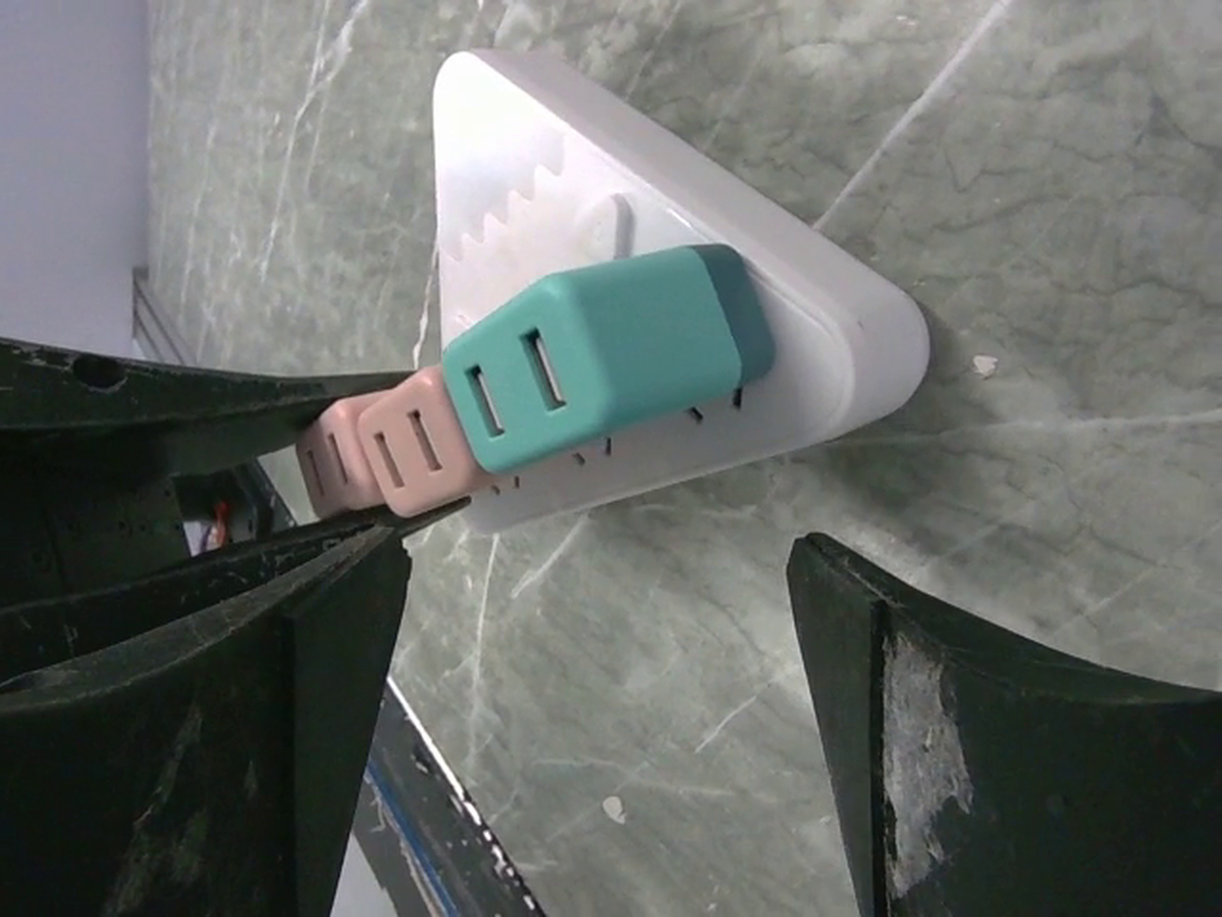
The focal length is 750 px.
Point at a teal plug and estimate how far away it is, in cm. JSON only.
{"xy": [613, 344], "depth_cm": 11.1}
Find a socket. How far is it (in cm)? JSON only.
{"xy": [558, 180], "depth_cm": 16.4}
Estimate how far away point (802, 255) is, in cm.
13.5
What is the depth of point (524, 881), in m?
0.290
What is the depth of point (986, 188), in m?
0.142
